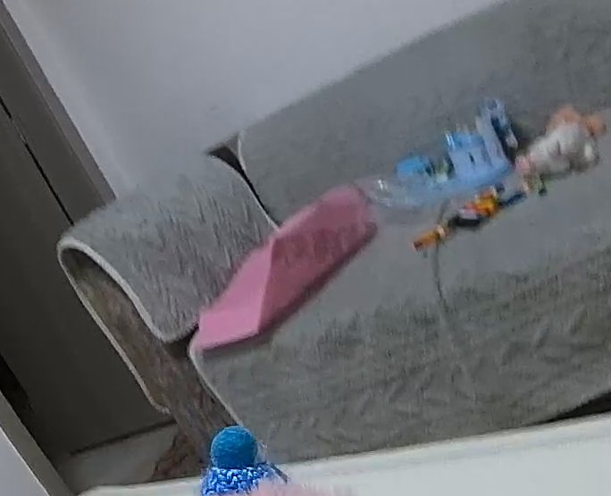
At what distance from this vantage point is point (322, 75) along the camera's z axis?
5.847 feet

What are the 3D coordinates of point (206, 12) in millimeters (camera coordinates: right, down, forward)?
(-276, -697, 1858)

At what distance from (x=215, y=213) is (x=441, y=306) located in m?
0.757

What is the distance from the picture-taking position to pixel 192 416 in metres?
1.518

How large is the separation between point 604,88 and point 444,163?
40.4cm

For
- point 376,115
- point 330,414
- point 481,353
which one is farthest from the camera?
point 376,115

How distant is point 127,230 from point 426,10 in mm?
903

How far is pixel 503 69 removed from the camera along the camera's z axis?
4.721 feet

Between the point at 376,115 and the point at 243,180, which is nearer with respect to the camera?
the point at 376,115

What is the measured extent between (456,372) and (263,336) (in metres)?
0.390

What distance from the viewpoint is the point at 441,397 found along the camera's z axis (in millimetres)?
1140

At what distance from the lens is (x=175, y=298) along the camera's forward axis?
57.33 inches

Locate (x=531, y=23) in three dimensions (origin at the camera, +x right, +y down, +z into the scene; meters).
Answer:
(0.498, -0.522, 1.384)

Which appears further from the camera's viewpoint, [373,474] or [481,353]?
[481,353]

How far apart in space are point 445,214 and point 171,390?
0.744 meters

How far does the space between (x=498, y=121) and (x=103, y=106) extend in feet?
4.302

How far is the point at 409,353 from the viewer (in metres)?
1.138

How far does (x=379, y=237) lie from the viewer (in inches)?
53.67

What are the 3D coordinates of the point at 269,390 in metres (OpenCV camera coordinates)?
(-0.072, 0.282, 1.311)

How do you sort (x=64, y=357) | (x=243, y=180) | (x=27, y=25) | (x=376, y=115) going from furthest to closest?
(x=64, y=357) > (x=27, y=25) > (x=243, y=180) > (x=376, y=115)

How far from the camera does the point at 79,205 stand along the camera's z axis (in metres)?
2.194

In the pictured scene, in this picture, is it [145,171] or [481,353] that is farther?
[145,171]

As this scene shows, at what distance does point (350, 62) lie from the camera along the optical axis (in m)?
1.735
